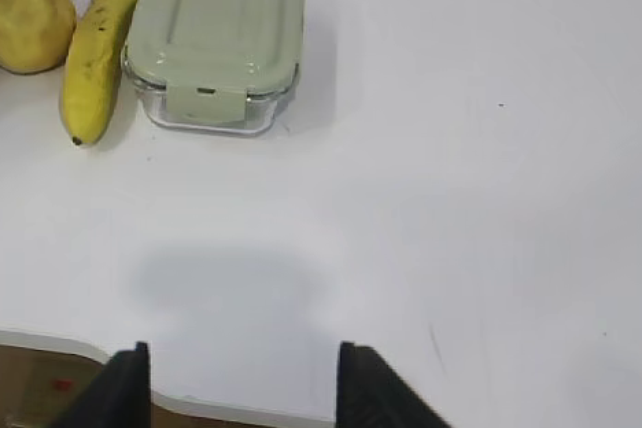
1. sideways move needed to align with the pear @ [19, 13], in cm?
left by 13
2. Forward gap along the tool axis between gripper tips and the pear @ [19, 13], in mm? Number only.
346
